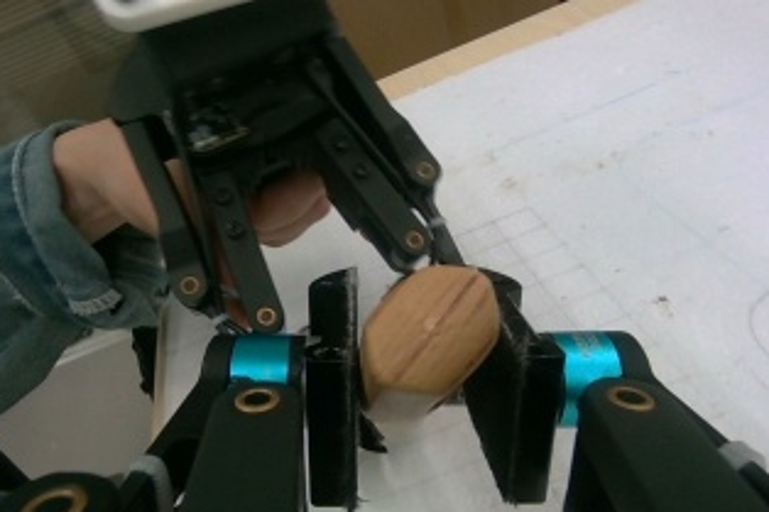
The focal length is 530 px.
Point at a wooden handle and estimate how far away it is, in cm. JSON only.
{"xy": [432, 324], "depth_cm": 8.3}
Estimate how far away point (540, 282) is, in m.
0.279
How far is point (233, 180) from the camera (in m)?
0.158
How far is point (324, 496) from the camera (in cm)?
8.6
